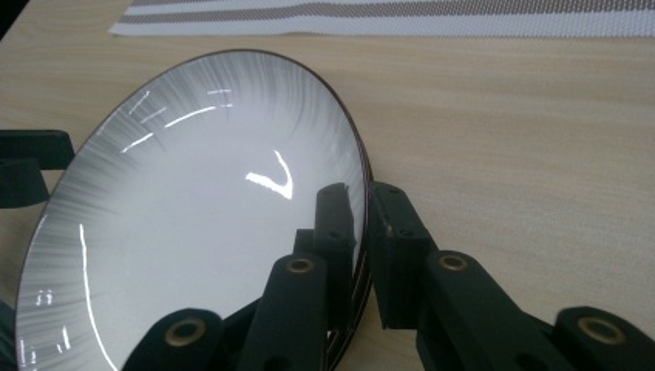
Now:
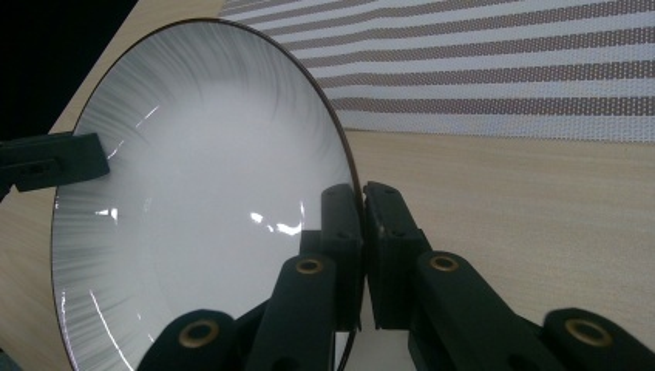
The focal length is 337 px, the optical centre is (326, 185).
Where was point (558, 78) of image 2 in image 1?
out of view
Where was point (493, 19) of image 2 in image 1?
out of view
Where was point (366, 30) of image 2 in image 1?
out of view
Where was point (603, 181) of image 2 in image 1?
[547, 75]
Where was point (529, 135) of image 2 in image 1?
[484, 34]
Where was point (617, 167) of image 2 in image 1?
[561, 62]
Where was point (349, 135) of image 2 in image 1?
[310, 41]
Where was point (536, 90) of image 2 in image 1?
out of view
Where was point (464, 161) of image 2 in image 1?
[419, 61]
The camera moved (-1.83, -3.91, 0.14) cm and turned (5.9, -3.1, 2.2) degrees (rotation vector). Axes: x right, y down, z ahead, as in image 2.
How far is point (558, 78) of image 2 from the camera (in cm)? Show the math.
Match in image 1: out of view, so can't triangulate
Depth ≈ 18.9 cm
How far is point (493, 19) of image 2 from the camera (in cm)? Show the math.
Match in image 1: out of view, so can't triangulate
Depth ≈ 22.7 cm
